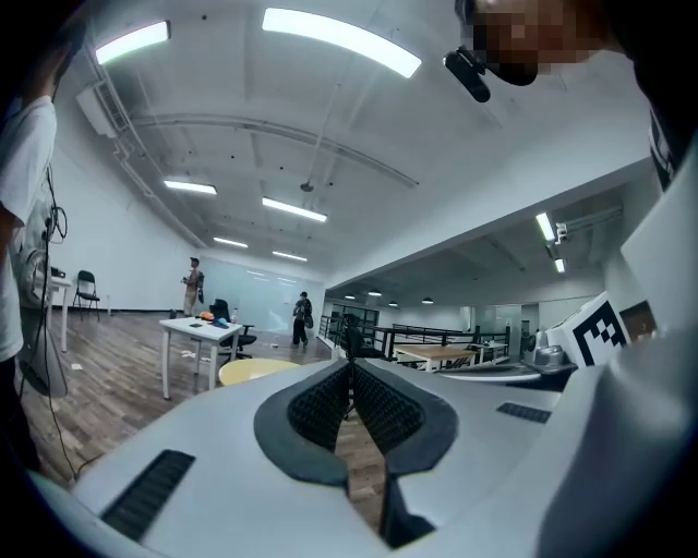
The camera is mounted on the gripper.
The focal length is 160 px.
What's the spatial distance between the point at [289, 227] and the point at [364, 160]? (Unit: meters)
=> 3.75
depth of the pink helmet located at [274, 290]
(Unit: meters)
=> not in view
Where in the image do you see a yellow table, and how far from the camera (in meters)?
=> [252, 371], 0.85 m
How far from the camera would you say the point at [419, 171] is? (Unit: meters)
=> 2.30
